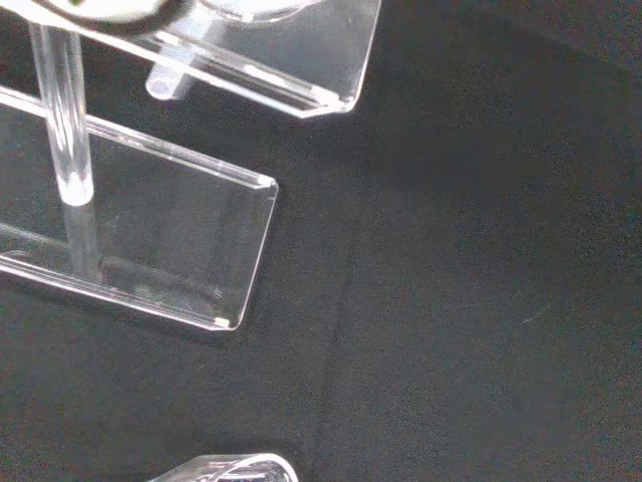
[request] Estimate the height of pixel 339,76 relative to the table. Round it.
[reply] 19 centimeters.
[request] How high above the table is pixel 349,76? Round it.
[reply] 19 centimeters.
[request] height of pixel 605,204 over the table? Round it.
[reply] 0 centimeters.
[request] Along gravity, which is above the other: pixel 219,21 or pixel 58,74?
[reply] Pixel 219,21.
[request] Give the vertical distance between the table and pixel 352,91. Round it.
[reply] 19 centimeters.
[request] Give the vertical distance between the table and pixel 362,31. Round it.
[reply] 18 centimeters.
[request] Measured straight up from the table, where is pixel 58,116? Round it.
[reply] 8 centimeters.
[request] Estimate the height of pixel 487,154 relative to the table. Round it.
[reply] 0 centimeters.
